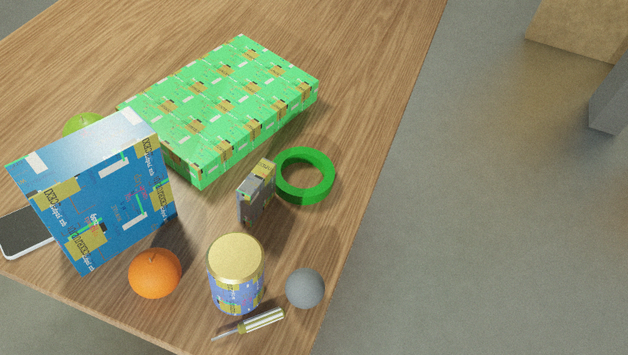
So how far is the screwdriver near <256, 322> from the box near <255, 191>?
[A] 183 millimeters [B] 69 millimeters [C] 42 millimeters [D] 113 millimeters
[A] 183 millimeters
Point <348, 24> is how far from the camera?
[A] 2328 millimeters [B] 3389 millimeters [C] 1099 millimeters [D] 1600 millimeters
[C] 1099 millimeters
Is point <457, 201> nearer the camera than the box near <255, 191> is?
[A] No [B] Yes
[A] No
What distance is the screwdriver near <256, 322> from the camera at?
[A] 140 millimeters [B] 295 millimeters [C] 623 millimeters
[C] 623 millimeters
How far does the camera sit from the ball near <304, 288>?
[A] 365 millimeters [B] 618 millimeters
[B] 618 millimeters
